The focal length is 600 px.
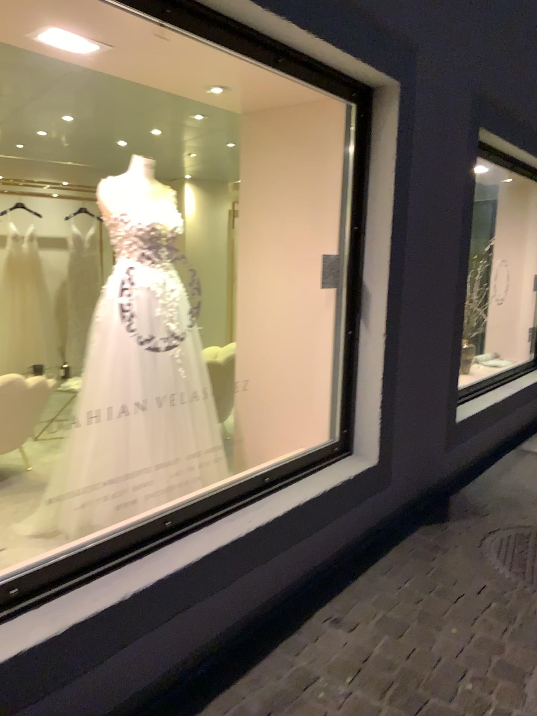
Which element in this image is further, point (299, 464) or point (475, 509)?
point (475, 509)

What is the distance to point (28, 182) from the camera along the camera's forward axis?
187 inches

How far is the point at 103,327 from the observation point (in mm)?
2592

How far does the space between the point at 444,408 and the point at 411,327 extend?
70 centimetres

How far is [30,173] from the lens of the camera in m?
4.73

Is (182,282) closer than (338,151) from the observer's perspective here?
Yes

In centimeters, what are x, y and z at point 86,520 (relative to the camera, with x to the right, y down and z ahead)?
(-82, 77, 271)

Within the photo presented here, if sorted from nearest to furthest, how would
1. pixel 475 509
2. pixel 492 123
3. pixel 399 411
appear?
1. pixel 399 411
2. pixel 475 509
3. pixel 492 123

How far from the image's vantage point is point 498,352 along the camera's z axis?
14.4ft

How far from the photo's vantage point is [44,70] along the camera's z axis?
292 centimetres

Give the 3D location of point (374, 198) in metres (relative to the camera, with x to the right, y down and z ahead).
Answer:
(0.49, -0.69, 2.71)

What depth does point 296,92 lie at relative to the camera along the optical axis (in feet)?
8.52

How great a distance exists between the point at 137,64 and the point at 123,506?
183cm

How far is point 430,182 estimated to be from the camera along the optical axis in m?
2.99

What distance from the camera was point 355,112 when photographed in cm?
267

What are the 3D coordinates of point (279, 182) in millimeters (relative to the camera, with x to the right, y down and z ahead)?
(60, -824, 2922)

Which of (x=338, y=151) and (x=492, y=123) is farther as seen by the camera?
(x=492, y=123)

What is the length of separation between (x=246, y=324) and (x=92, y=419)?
98cm

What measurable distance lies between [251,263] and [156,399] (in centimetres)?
93

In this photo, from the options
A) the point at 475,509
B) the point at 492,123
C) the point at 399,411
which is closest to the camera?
the point at 399,411

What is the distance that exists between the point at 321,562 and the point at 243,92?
207cm

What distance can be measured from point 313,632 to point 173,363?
3.64ft

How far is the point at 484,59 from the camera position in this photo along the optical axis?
3307 millimetres
